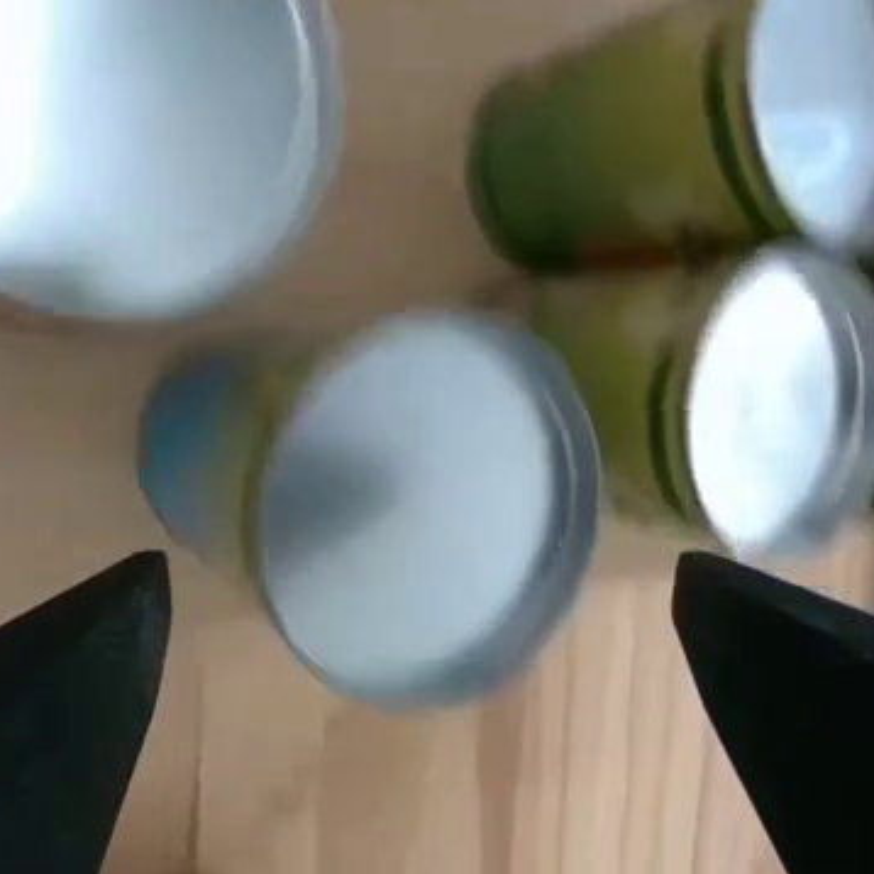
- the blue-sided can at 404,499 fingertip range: 33 mm
